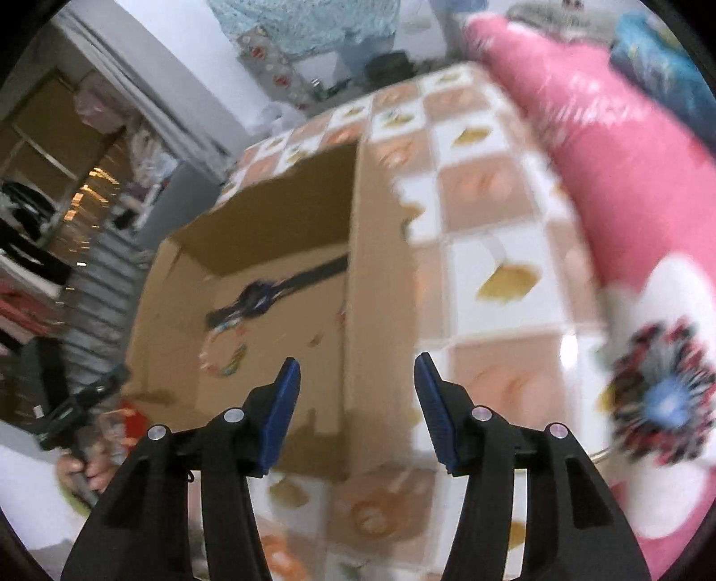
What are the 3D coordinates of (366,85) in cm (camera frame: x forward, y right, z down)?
(146.7, 7.7, -142.8)

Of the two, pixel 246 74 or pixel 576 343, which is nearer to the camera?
pixel 576 343

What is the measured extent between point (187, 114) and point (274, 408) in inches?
76.15

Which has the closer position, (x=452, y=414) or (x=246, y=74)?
(x=452, y=414)

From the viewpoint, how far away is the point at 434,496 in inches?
6.25

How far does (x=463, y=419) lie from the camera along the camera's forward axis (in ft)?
0.24

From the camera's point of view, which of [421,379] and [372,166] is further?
[372,166]

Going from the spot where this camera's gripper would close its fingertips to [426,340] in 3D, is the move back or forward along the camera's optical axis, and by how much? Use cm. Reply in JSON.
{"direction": "forward", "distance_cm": 8.4}

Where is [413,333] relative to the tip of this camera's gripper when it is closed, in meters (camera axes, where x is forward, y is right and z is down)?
(0.082, 0.045, -0.007)

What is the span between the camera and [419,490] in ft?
0.54

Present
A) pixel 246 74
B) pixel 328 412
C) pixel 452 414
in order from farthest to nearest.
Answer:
pixel 246 74
pixel 328 412
pixel 452 414

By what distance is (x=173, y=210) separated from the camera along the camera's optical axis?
1.25 m

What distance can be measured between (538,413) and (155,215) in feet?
5.46

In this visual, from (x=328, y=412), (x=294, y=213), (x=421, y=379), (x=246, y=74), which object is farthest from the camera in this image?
(x=246, y=74)

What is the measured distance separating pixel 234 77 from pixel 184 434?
2069mm

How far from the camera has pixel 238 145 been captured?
61.62 inches

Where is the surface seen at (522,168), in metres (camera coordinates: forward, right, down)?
(0.218, 0.168, -0.128)

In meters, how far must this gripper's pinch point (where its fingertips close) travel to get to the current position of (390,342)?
0.04

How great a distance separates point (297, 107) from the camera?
5.145ft

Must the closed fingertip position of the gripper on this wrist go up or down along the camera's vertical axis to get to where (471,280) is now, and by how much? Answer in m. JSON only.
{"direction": "up", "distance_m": 0.048}

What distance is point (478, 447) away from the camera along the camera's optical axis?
6.5cm

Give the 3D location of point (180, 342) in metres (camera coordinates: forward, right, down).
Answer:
(0.291, -0.220, 0.059)

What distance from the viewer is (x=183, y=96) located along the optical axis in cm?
108.9

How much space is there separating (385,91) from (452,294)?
1.444 ft

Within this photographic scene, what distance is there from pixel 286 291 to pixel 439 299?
16.5 cm

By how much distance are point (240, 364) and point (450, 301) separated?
236 mm

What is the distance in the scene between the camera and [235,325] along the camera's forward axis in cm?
32.1
